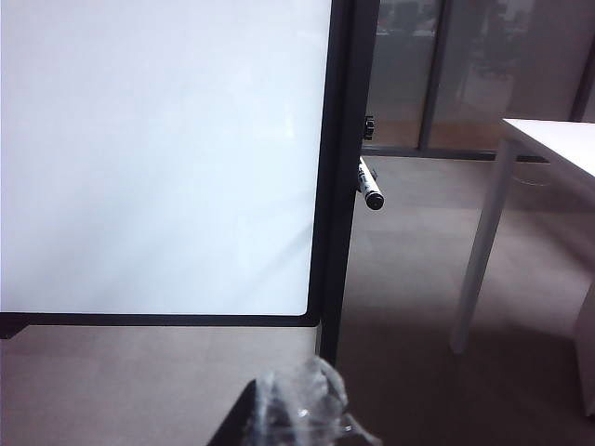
<question>distance camera point (434,265)
Measure in m. Answer in JSON.</question>
<answer>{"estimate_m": 1.89}</answer>
<question>Depth estimate for point (548,404), please. Measure in m. Answer in JSON.</question>
<answer>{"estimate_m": 1.25}</answer>
<question>which of point (349,384) and point (538,221) does the camera see from farther away
Answer in JSON.</question>
<answer>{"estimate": "point (538,221)"}</answer>
